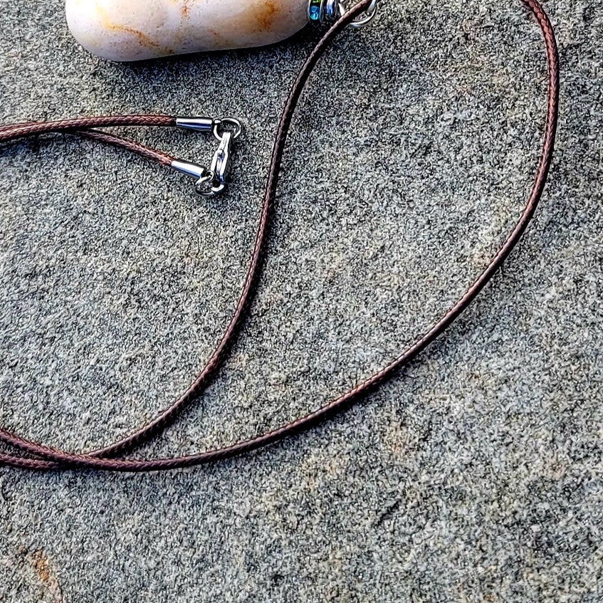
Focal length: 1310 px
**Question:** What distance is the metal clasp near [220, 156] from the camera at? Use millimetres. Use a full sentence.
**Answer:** Measured from the camera, the metal clasp near [220, 156] is 220 millimetres away.

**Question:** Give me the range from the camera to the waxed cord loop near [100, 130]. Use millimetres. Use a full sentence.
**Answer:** The waxed cord loop near [100, 130] lies at roughly 227 millimetres from the camera.

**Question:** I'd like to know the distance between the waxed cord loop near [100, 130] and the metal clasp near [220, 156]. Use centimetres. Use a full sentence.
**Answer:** Between the waxed cord loop near [100, 130] and the metal clasp near [220, 156], the distance is 2.3 centimetres.

